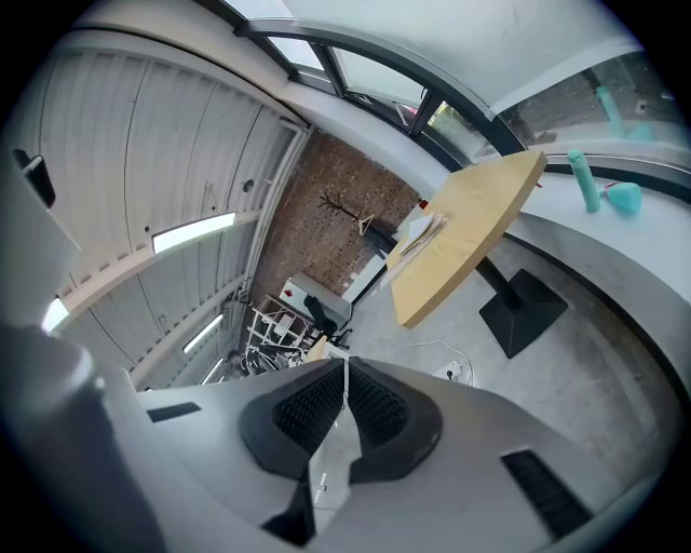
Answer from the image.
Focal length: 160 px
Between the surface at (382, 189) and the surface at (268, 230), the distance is 2.71 m.
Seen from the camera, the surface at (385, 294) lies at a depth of 2.79 m.
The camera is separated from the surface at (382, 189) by 2.78 m.
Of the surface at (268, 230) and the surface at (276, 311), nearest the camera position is the surface at (268, 230).
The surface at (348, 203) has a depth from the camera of 3.02 m.
